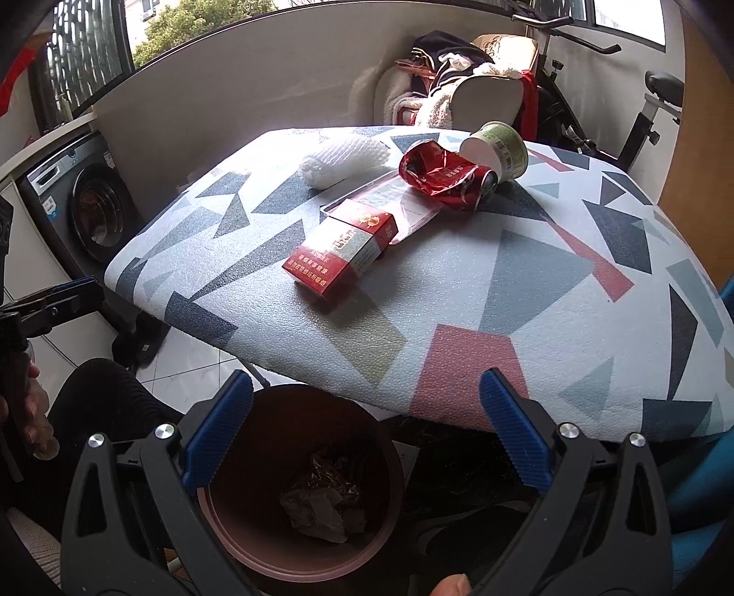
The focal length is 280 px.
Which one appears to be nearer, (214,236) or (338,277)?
(338,277)

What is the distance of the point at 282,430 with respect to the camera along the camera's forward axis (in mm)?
396

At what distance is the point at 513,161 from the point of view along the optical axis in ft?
0.94

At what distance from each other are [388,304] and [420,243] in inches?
3.18

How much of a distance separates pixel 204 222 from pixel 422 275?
1.089 ft

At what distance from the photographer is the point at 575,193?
1.029 ft

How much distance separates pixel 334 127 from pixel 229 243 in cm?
114.3

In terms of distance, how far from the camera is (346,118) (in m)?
1.16

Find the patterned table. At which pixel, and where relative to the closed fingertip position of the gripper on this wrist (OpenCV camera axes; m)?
(528,284), offset (0.136, -0.044, 0.085)

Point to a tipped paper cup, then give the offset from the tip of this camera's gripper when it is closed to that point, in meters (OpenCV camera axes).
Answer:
(498,147), offset (0.155, -0.211, 0.148)

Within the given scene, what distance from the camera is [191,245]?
32.7 centimetres

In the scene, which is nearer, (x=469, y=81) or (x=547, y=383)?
(x=547, y=383)

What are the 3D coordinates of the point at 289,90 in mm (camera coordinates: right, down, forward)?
(-349, -913, 991)

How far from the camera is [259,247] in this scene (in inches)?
11.62

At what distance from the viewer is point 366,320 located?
8.37 inches

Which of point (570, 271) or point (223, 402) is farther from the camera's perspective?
point (570, 271)

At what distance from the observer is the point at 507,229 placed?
0.27 m

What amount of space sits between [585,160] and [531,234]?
39.2 centimetres

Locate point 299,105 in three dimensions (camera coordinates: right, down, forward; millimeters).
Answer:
(-310, -864, 1060)
